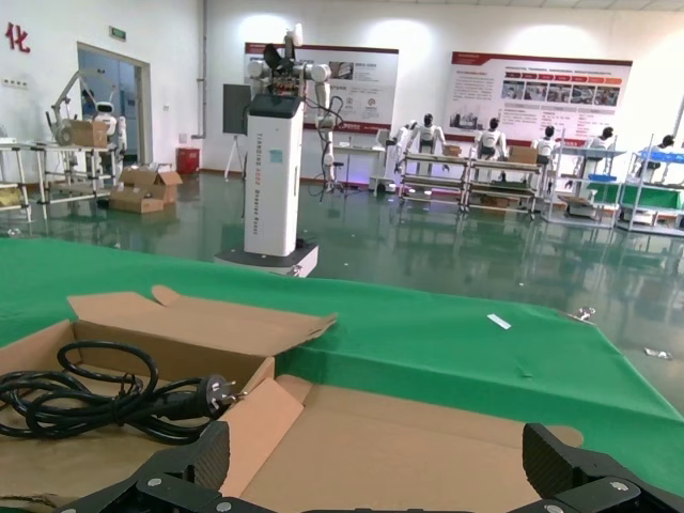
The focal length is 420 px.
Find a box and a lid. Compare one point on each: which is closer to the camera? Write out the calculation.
Box: at (89, 134), depth ≈ 429.8 cm
Lid: at (229, 326), depth ≈ 58.2 cm
Depths: 58.2 < 429.8
Closer to the camera: lid
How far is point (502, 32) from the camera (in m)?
5.837
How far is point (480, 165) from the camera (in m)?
5.817
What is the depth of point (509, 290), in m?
3.098
